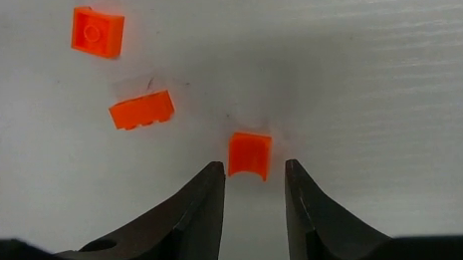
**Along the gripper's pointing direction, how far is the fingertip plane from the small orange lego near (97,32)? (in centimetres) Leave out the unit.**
3.9

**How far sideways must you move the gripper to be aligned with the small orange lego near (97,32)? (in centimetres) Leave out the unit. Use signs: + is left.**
5.9

